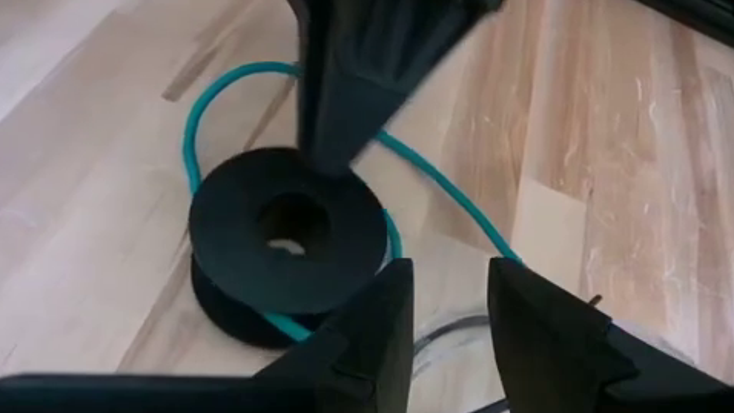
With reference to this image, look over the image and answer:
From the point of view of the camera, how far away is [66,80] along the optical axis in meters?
0.217

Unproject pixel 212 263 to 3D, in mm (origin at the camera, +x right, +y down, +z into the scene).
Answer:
(-49, 18, 162)

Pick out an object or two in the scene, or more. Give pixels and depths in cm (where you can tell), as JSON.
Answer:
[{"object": "black spool", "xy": [286, 227], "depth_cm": 19.1}, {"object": "thin teal cord", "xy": [220, 83]}]

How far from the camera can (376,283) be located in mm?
89

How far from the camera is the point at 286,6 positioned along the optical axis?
273mm

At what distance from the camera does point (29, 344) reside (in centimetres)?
16.7

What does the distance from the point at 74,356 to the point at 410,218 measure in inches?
5.43

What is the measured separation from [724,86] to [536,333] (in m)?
0.390

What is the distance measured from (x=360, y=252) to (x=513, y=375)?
98 mm

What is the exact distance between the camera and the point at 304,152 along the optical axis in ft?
0.562

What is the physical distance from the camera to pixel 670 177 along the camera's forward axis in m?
0.291

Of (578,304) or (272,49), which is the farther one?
(272,49)

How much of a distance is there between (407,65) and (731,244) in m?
0.239

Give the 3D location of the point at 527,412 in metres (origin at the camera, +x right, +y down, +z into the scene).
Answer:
(0.025, 0.032, 0.077)

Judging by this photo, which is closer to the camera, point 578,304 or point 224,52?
point 578,304

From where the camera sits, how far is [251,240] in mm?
168

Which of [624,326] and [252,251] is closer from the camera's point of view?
[252,251]

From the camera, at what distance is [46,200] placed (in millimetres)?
190
